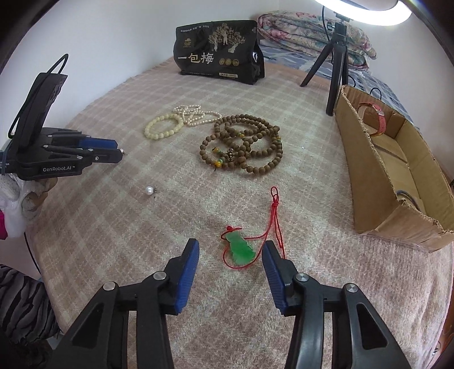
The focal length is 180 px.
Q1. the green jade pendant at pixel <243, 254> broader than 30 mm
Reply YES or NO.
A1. NO.

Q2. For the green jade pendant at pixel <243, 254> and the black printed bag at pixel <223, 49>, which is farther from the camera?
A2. The black printed bag.

